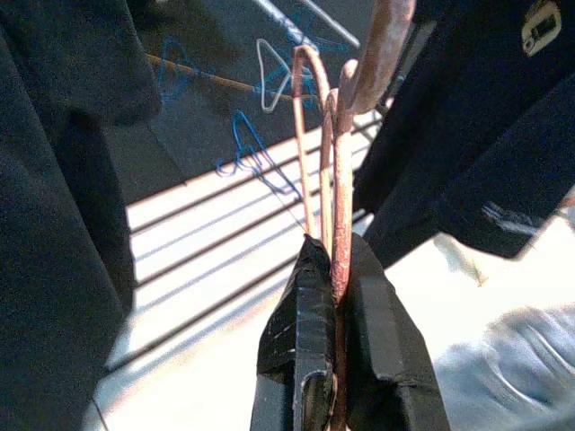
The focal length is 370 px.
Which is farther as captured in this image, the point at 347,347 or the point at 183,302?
the point at 183,302

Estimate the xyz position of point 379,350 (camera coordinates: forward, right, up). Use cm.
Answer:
(6.1, 1.5, -2.3)

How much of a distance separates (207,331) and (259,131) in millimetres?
564

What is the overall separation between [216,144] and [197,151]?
5.6cm

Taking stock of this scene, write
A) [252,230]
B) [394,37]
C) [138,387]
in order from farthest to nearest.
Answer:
[252,230], [138,387], [394,37]

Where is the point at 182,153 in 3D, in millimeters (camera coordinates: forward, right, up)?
(944, -280, 160)

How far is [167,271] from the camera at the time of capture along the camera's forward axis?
78.7 centimetres

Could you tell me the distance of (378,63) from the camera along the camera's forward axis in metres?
0.061

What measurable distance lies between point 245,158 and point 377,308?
93.7 cm

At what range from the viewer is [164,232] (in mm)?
828

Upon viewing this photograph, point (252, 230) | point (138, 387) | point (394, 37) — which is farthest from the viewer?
point (252, 230)

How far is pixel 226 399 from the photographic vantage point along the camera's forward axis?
69.5 cm

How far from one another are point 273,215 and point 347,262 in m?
0.840

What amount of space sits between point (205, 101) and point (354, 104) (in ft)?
3.484

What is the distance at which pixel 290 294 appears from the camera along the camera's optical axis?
0.074 metres

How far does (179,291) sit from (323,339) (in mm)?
762

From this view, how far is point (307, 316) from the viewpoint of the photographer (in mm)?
68

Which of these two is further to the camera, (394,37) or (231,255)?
(231,255)

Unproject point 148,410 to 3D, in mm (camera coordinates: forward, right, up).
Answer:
(652, -256, -353)

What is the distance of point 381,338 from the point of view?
0.063 m

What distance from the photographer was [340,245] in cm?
7.5

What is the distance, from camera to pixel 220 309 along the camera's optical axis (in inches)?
30.69

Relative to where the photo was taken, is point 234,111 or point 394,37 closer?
point 394,37
